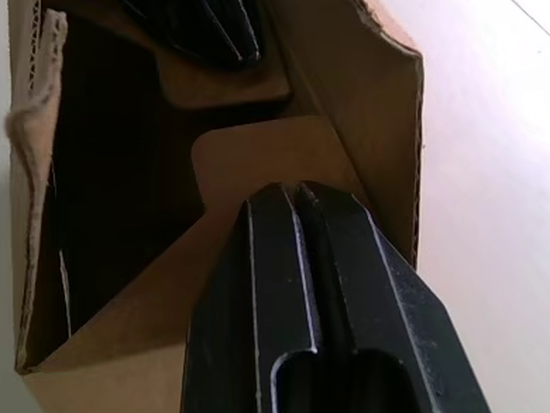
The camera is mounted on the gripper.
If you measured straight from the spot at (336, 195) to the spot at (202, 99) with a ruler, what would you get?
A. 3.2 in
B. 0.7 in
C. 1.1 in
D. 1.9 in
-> D
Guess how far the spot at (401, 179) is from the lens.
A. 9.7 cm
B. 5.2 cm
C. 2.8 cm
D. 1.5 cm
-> A
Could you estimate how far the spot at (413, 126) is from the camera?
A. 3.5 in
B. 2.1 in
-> A
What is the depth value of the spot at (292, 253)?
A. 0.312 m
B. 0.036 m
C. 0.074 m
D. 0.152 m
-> C
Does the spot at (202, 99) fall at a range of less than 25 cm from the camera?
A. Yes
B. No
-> A
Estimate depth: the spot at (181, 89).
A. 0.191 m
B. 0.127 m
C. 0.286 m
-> B
